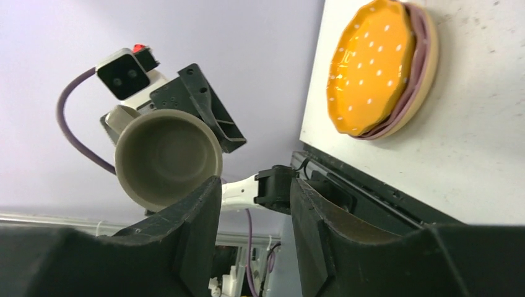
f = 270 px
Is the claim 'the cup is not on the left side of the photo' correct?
no
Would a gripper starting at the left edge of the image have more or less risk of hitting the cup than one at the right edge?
more
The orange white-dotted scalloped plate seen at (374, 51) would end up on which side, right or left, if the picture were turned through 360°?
right
